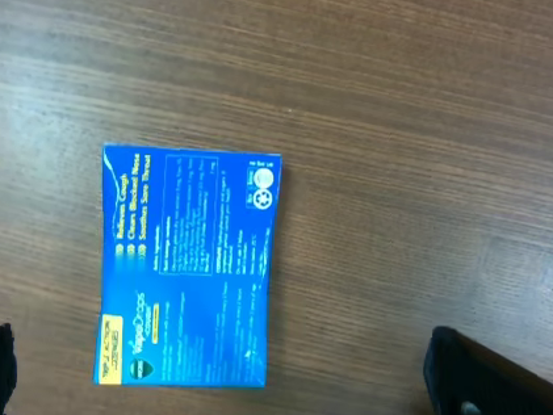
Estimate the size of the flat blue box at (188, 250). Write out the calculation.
Physical size ≈ 10.9 cm
Opposite edges: (183, 387), (192, 150)
Size in the image = √((192 - 183)² + (387 - 150)²) = 237 px
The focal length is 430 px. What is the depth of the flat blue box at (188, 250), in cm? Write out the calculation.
Distance from the camera = focal length × physical size / size in the image = 430 × 10.9 / 237 = 19.8 cm
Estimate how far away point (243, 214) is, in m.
0.192
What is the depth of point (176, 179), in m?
0.191
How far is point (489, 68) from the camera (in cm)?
22.7
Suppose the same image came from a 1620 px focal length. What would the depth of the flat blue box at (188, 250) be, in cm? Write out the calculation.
Distance from the camera = focal length × physical size / size in the image = 1620 × 10.9 / 237 = 74.5 cm
